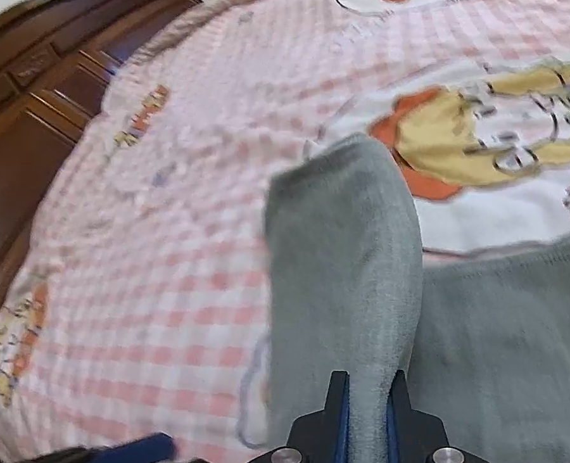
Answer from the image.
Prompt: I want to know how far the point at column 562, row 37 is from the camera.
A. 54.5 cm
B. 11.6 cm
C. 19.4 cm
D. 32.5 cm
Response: D

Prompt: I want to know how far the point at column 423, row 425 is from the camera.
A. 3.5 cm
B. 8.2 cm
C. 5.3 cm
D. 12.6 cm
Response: B

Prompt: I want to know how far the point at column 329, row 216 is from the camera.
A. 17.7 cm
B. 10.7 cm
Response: A

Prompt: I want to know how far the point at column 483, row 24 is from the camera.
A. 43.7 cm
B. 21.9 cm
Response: A

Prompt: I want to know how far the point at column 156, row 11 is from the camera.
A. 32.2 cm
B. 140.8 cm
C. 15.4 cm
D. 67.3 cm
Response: B

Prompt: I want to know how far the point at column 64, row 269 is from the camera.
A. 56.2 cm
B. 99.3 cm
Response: A

